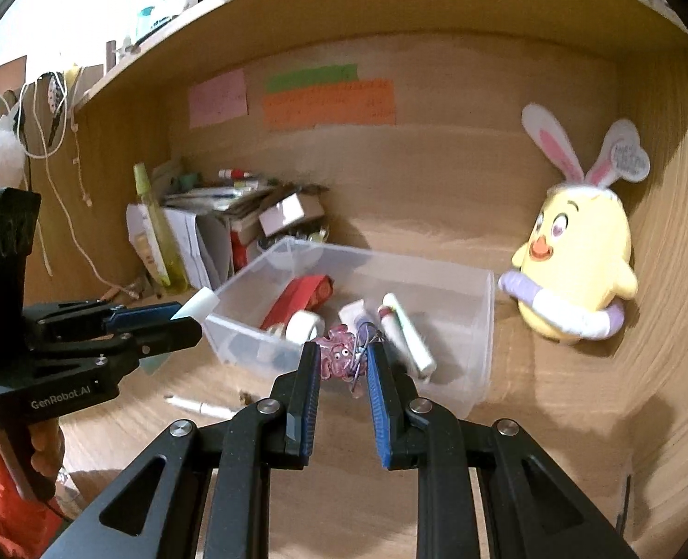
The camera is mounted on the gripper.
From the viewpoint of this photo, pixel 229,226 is 39.4 centimetres away.
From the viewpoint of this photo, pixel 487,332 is 20.2 centimetres away.
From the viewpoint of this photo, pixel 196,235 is 34.3 centimetres away.
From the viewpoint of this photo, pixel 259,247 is 41.1 centimetres away.
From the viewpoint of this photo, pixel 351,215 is 43.6 centimetres away.
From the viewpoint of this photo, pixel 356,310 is 32.8 centimetres away.
